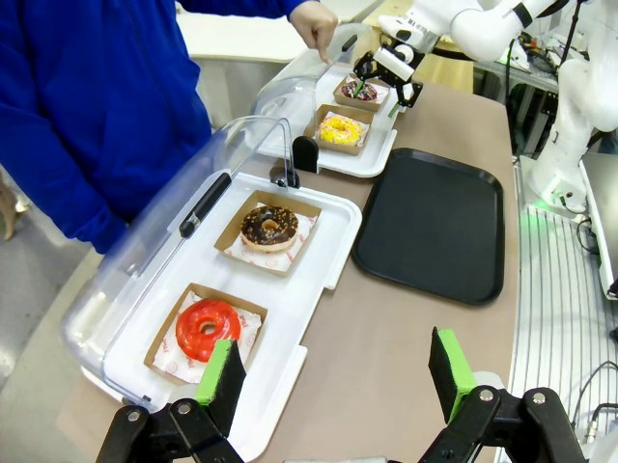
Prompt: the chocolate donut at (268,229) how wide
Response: 9.0 centimetres

